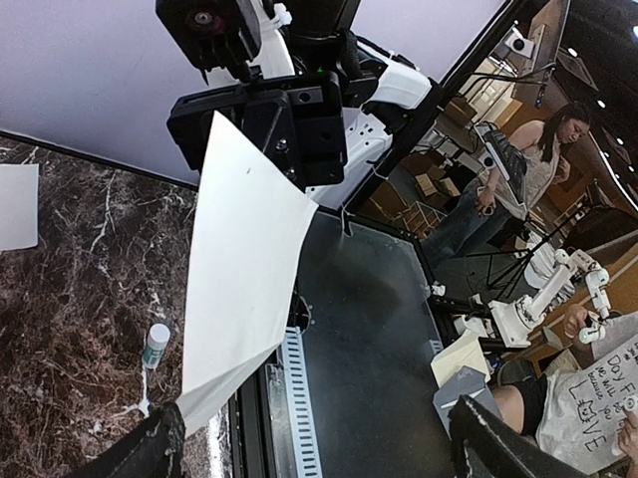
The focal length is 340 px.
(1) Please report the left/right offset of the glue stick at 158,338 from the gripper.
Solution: 168 mm to the left.
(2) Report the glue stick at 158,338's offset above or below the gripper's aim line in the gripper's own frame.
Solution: Move the gripper 145 mm down.
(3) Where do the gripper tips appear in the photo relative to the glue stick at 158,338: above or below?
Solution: The gripper tips appear below the glue stick at 158,338 in the photo.
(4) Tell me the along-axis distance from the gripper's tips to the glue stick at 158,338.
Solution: Looks like 200 mm.
